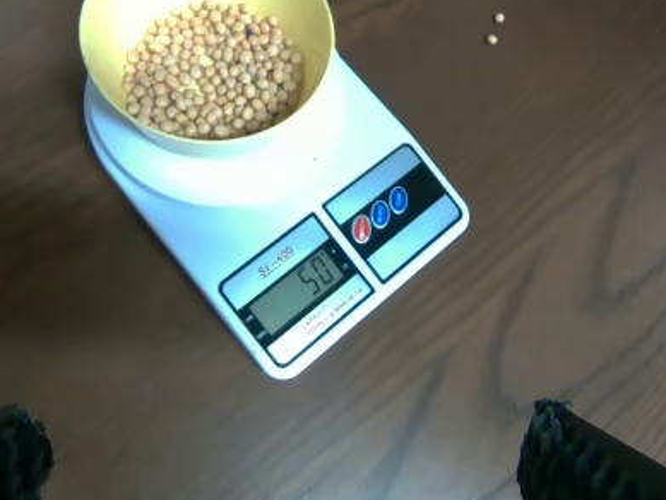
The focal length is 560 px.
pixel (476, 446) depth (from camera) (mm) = 307
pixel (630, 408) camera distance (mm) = 330
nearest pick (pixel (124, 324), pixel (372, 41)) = pixel (124, 324)
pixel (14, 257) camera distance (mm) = 287
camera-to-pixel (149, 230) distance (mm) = 306
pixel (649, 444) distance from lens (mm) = 326
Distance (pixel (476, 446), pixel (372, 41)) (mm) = 258
